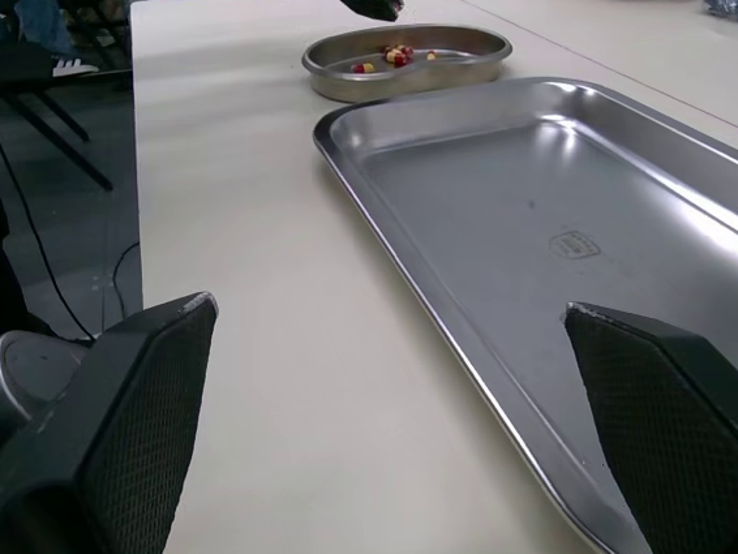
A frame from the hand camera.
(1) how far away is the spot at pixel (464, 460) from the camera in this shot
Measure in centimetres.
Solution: Estimated at 17 centimetres.
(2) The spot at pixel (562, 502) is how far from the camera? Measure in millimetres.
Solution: I'd say 136 millimetres.
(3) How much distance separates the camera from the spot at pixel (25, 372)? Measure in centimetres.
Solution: 33 centimetres.
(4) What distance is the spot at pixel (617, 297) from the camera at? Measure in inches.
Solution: I'd say 9 inches.
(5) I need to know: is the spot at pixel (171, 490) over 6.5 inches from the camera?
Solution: No.
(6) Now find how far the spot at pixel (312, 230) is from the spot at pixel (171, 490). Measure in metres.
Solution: approx 0.20 metres
